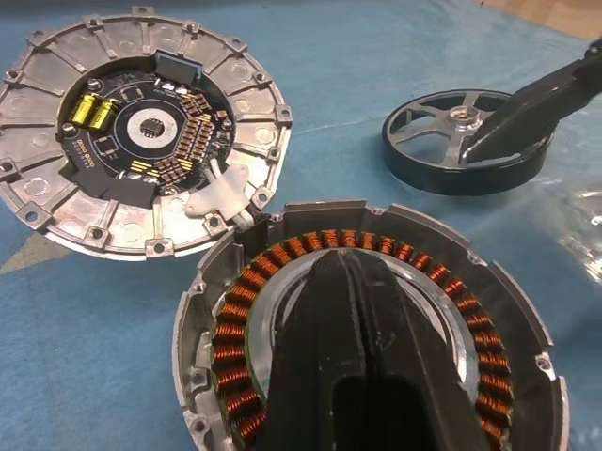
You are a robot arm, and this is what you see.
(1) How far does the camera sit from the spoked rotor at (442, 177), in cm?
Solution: Its depth is about 17.6 cm.
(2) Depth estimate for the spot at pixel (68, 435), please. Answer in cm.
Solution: Looks like 9.8 cm.
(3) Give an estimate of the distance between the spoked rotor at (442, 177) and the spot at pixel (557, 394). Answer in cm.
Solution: 10.8 cm
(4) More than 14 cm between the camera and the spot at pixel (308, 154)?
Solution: Yes.
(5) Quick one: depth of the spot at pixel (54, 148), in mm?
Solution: Roughly 110 mm.
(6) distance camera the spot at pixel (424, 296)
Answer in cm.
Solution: It's about 11.2 cm away.
